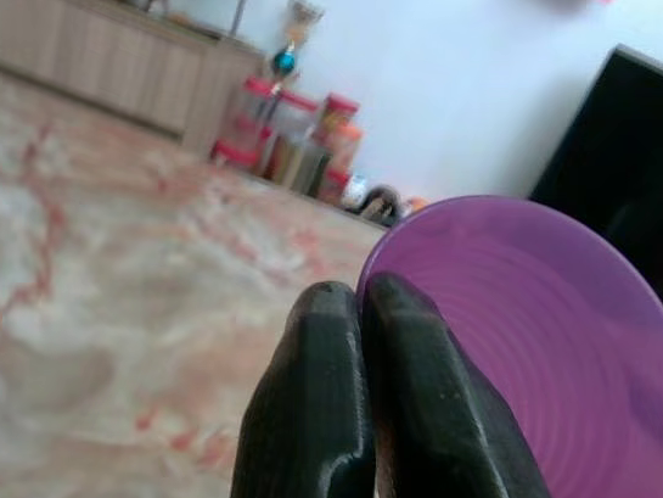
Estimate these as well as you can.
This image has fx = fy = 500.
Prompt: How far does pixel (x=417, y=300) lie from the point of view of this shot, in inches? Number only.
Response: 3.2

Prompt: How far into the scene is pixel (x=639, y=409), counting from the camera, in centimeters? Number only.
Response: 11.0

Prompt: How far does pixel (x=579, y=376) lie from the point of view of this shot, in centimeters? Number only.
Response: 12.2

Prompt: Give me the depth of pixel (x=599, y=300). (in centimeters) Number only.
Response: 12.2

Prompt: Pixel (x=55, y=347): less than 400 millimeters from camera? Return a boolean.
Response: True

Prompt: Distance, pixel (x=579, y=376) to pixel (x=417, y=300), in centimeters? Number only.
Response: 6.6

